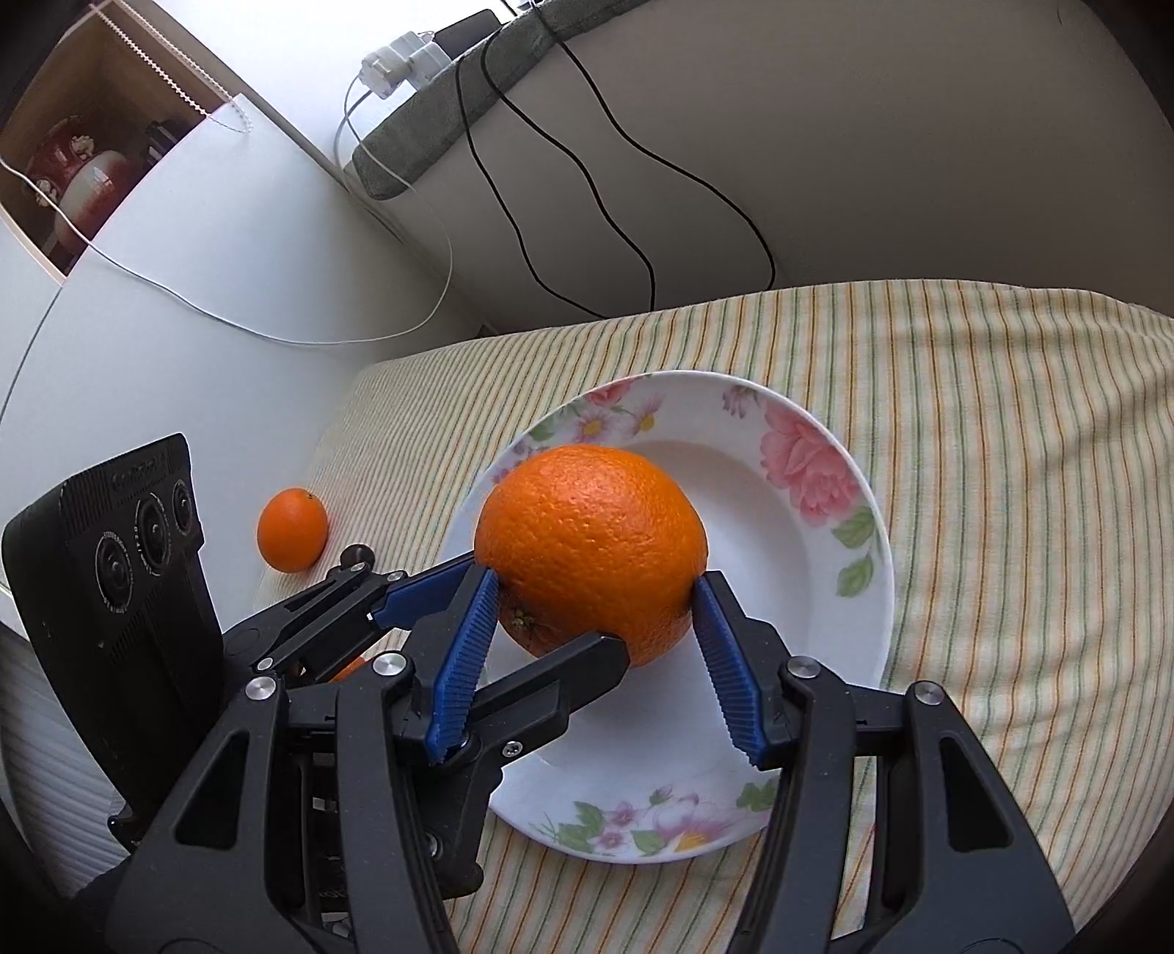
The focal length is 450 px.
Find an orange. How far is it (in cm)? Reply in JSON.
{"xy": [588, 534], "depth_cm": 10.7}
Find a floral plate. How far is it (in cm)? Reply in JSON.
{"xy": [646, 776], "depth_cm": 12.1}
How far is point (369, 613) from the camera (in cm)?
14.4
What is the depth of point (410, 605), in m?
0.150
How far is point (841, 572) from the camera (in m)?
0.115
